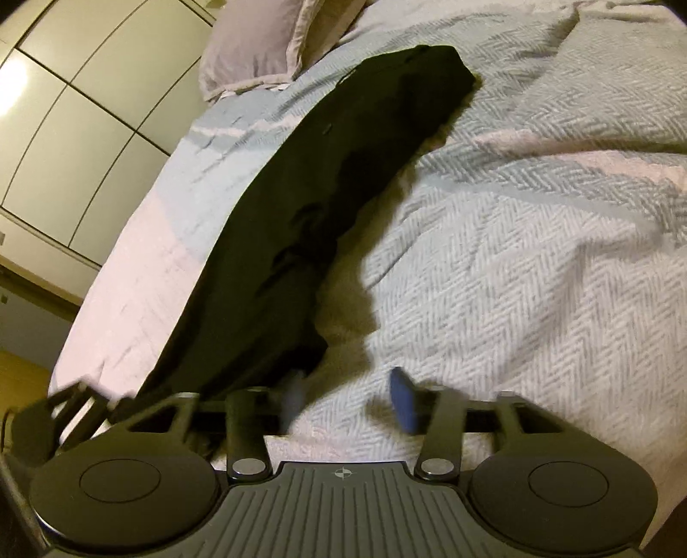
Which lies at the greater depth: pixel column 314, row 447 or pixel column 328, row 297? Pixel column 328, row 297.
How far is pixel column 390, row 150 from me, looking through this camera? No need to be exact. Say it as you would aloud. Twenty-four centimetres.
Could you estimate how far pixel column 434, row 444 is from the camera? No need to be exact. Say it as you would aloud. Seven centimetres.
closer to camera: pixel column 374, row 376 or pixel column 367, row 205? Pixel column 374, row 376.
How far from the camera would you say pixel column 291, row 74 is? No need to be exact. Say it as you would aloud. Fifty-six centimetres.
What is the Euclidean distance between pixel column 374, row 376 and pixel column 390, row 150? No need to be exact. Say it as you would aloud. Eighteen centimetres.
